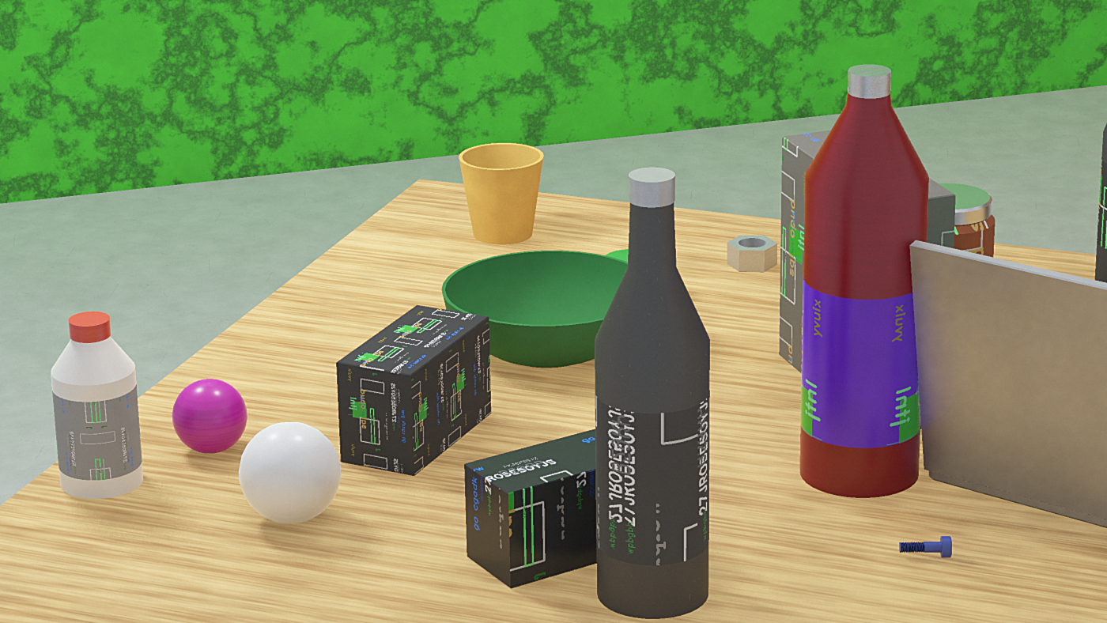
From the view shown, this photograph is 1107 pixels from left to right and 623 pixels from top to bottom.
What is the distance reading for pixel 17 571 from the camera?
2.027 m

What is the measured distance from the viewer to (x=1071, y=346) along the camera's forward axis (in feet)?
6.583

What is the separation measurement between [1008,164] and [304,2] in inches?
51.67

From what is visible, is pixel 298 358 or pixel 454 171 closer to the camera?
pixel 298 358

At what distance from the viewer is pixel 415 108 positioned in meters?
5.349

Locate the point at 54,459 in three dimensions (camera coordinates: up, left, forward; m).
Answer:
(-0.212, 0.713, 4.149)

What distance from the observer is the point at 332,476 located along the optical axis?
206.8cm

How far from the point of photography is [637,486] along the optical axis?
6.274 feet

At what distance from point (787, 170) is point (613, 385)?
0.462 meters

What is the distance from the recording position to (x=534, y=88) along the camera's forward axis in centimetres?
540.3

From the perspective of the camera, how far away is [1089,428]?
2.031 meters

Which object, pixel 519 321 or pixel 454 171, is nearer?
pixel 519 321

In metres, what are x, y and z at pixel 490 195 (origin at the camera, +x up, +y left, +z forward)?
(0.104, 0.056, 2.604)

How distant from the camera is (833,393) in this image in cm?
209.5

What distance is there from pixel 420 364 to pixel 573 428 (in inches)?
6.05

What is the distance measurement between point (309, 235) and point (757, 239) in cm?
250.5

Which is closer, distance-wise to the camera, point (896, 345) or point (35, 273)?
point (896, 345)
